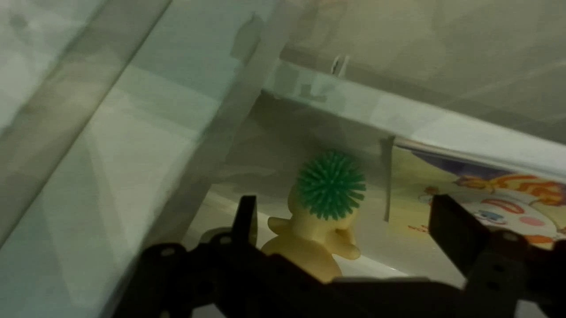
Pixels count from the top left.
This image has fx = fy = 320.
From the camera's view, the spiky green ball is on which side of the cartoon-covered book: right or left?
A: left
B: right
A
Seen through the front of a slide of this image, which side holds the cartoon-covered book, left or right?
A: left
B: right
B
